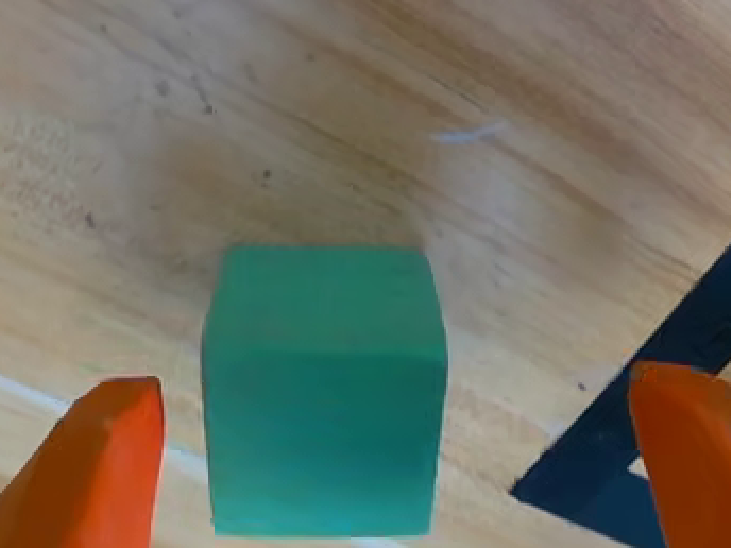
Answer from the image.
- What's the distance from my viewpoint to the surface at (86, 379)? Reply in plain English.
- From the lens, the surface at (86, 379) is about 18.1cm away.
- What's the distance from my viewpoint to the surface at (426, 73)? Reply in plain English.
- From the lens, the surface at (426, 73) is about 15.4cm away.
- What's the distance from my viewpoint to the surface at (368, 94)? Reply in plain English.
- From the lens, the surface at (368, 94) is about 15.6cm away.
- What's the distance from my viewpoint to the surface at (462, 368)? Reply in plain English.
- From the lens, the surface at (462, 368) is about 18.3cm away.
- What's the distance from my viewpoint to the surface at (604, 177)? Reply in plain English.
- From the lens, the surface at (604, 177) is about 16.4cm away.
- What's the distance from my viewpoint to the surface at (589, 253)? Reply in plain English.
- From the lens, the surface at (589, 253) is about 17.1cm away.
